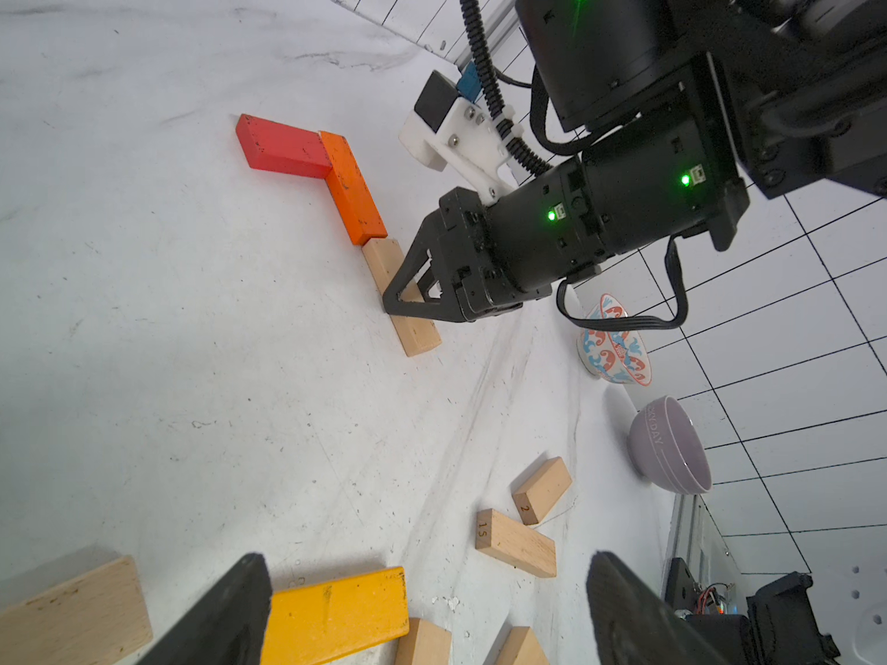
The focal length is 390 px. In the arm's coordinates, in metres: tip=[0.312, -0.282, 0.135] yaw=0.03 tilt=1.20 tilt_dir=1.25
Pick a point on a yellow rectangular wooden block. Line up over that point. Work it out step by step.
Yellow rectangular wooden block: at (510, 541)
Spot straight below the gripper: (238, 597)
Offset right in the image ~ 0.174 m
Offset up in the image ~ 0.038 m
Image right, in the arm's axes = (cos(yaw), sin(yaw)) = (cos(0.03), sin(0.03)) = (1.000, 0.030)
Image up, in the arm's axes = (-sin(yaw), cos(yaw)) = (-0.030, 1.000)
Move = offset right * image right + offset up * image up = 0.174 * (1.000, 0.030) + 0.038 * (-0.030, 1.000) = (0.173, 0.043) m
Goal = tip + move = (0.312, -0.282) + (0.173, 0.043) = (0.485, -0.239) m
Length of the move = sqrt(0.173**2 + 0.043**2) = 0.178 m
Lined up before the move (within 0.02 m)? 0.178 >= 0.02, so no
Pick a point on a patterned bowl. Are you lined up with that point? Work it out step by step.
Patterned bowl: at (614, 353)
Spot straight below the gripper: (238, 597)
Offset right in the image ~ 0.356 m
Offset up in the image ~ 0.243 m
Image right, in the arm's axes = (cos(yaw), sin(yaw)) = (cos(0.03), sin(0.03)) = (1.000, 0.030)
Image up, in the arm's axes = (-sin(yaw), cos(yaw)) = (-0.030, 1.000)
Move = offset right * image right + offset up * image up = 0.356 * (1.000, 0.030) + 0.243 * (-0.030, 1.000) = (0.349, 0.254) m
Goal = tip + move = (0.312, -0.282) + (0.349, 0.254) = (0.661, -0.028) m
Length of the move = sqrt(0.349**2 + 0.254**2) = 0.432 m
Lined up (within 0.02 m)? 0.432 >= 0.02, so no
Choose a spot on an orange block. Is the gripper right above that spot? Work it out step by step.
Orange block: at (348, 186)
Spot straight below the gripper: (238, 597)
Offset right in the image ~ 0.010 m
Offset up in the image ~ 0.255 m
Image right, in the arm's axes = (cos(yaw), sin(yaw)) = (cos(0.03), sin(0.03)) = (1.000, 0.030)
Image up, in the arm's axes = (-sin(yaw), cos(yaw)) = (-0.030, 1.000)
Move = offset right * image right + offset up * image up = 0.010 * (1.000, 0.030) + 0.255 * (-0.030, 1.000) = (0.002, 0.255) m
Goal = tip + move = (0.312, -0.282) + (0.002, 0.255) = (0.314, -0.027) m
Length of the move = sqrt(0.002**2 + 0.255**2) = 0.255 m
Lined up (within 0.02 m)? 0.255 >= 0.02, so no
